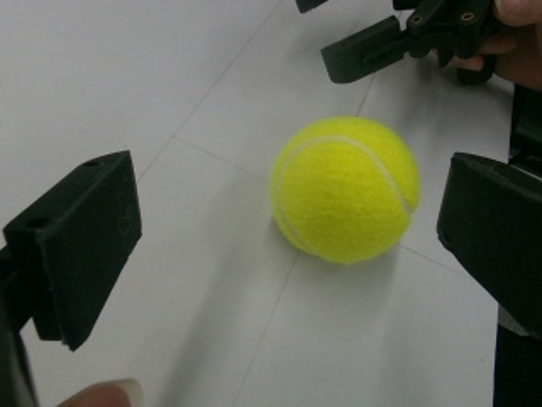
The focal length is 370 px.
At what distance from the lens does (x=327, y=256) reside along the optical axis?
0.162 metres

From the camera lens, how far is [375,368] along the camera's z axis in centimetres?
16.9

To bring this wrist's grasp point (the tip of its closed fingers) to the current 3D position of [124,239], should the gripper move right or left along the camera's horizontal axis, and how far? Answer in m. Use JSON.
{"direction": "left", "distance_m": 0.039}

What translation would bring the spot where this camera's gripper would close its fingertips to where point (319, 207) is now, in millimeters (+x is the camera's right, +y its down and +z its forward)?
(16, 6, 40)

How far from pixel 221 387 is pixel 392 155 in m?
0.120

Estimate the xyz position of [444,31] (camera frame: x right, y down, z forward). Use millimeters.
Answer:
(86, -85, 182)

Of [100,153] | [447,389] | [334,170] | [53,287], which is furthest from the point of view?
[100,153]

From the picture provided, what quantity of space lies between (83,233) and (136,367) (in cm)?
10.0

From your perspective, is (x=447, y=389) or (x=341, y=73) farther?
(x=341, y=73)

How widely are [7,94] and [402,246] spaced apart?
239 millimetres

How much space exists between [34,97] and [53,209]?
17.9 cm

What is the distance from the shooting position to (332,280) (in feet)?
0.615

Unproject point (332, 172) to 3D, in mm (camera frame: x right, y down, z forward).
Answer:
(24, -12, 146)

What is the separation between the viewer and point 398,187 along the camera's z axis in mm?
149

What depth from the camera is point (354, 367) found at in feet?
0.551

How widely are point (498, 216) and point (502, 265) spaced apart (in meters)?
0.011

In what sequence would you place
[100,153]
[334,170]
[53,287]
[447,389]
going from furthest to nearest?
[100,153] → [447,389] → [334,170] → [53,287]

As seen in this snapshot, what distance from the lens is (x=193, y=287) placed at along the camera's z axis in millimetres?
172

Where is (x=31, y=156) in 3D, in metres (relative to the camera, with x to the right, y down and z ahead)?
(-0.125, -0.024, 0.189)

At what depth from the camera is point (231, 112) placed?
0.232 m

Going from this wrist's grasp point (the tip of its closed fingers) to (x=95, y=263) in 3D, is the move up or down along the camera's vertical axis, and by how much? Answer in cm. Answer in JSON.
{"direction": "down", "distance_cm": 1.7}

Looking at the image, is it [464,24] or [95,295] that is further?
[464,24]

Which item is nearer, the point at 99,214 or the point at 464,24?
the point at 99,214

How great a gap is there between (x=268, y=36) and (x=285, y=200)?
175mm

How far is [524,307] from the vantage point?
0.076m

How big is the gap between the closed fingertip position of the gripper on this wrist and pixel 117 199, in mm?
45

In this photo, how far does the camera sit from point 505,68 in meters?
0.265
